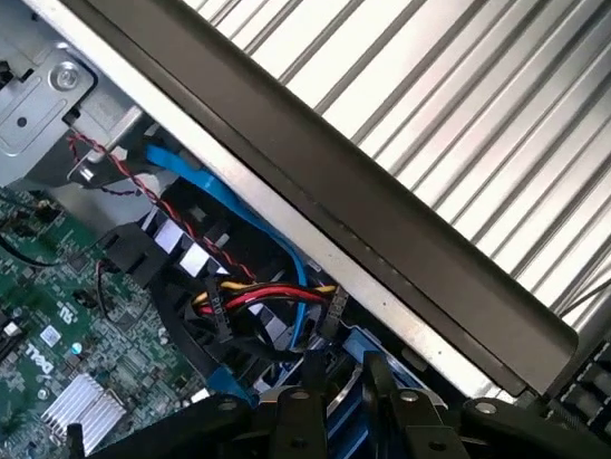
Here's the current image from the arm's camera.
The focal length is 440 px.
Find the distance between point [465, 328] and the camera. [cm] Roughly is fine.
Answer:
16 cm
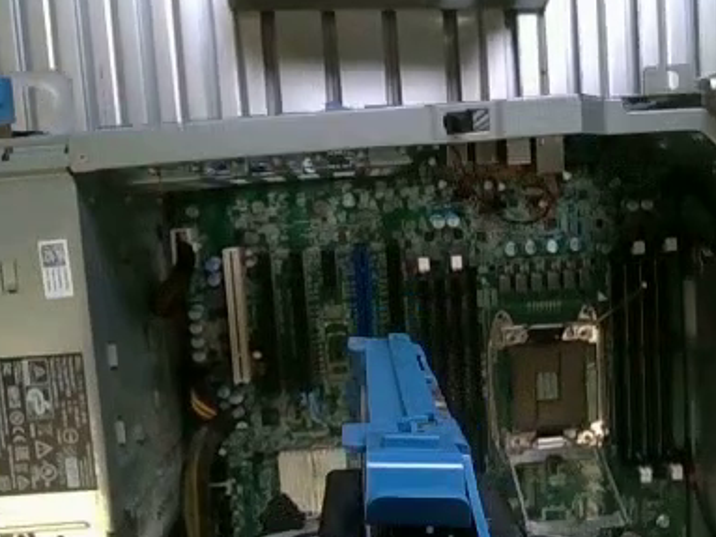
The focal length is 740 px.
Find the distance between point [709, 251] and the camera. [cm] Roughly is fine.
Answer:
45 cm
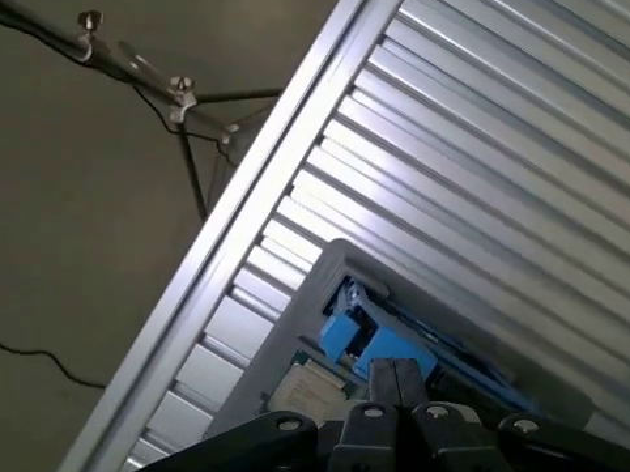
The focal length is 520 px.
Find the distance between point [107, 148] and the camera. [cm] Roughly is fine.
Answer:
123 cm
